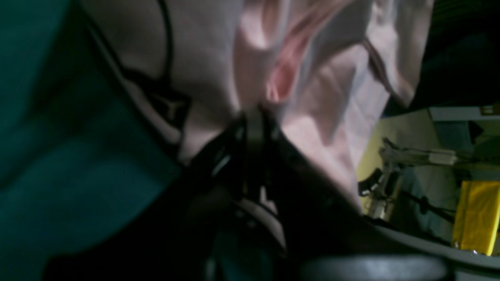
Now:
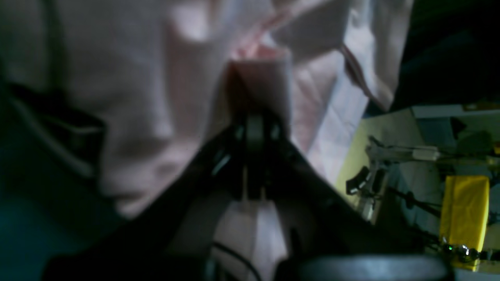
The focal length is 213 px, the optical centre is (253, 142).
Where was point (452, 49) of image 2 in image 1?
[474, 49]
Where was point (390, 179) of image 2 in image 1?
[403, 183]
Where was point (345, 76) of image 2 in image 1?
[368, 71]
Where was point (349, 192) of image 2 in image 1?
[361, 193]
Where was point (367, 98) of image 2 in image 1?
[388, 94]
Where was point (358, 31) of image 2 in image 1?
[382, 28]
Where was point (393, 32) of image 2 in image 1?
[416, 31]
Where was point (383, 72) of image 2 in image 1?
[405, 69]
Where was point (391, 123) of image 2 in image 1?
[406, 125]
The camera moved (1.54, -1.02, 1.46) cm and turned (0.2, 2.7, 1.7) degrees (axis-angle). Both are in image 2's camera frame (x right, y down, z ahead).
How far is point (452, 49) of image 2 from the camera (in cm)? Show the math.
In image 1: (474, 49)
Lens distortion: too large to triangulate
Depth: about 58.5 cm
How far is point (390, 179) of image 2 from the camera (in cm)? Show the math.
In image 1: (403, 183)
Lens distortion: small
Corrected for the turn = (403, 183) rotated by (-0.2, -2.7, -1.7) degrees = (390, 178)
Disparity in y = 178 - 179 = -1 px, too small to triangulate
Depth: about 220.4 cm
